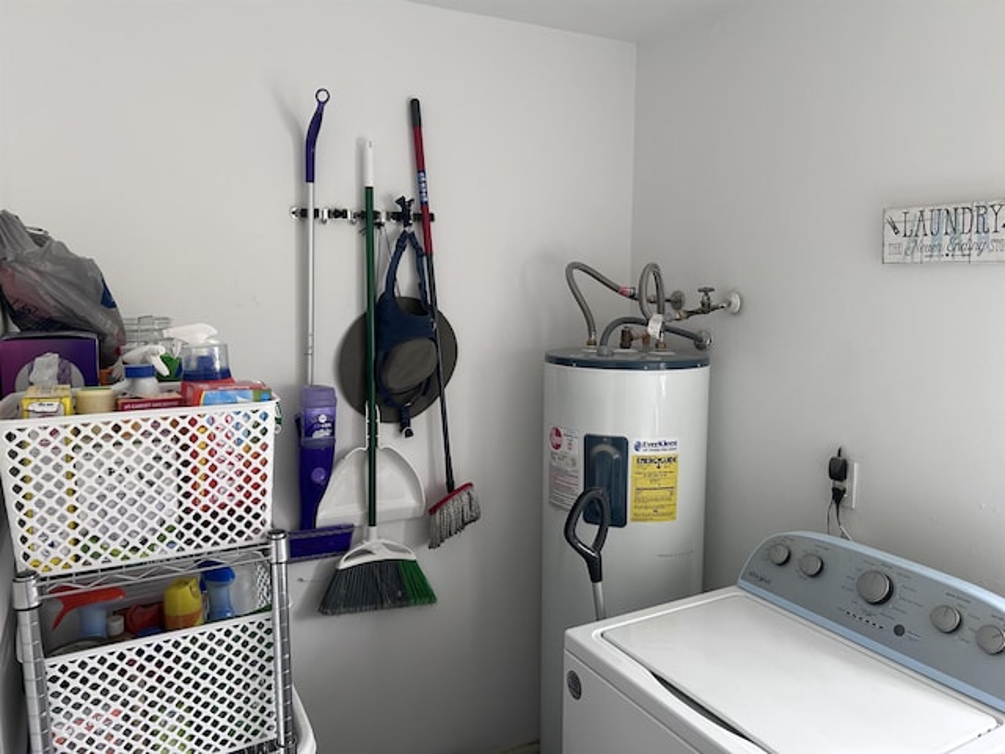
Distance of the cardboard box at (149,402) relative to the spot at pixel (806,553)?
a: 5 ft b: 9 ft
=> a
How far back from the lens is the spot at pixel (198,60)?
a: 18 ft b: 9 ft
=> b
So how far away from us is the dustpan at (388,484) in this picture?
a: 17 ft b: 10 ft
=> b
